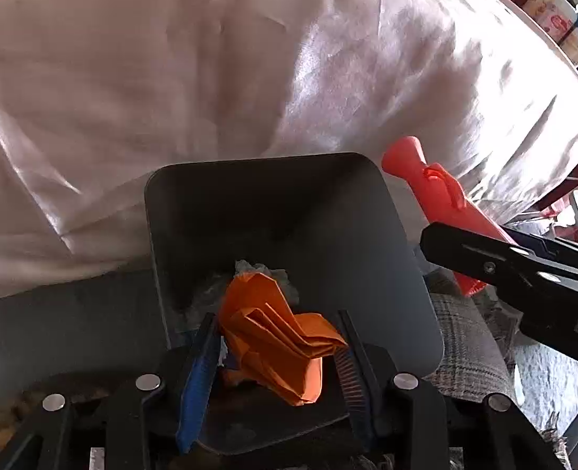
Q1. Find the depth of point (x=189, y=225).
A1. 30.0 cm.

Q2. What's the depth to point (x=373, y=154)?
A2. 26.0 cm.

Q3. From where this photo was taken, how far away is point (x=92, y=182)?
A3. 17.9 cm.

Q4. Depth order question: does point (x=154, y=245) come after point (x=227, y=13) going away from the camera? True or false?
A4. True.

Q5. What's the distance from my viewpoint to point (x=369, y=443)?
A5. 6.4 cm.

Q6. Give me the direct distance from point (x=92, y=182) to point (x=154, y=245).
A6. 6.0 cm.

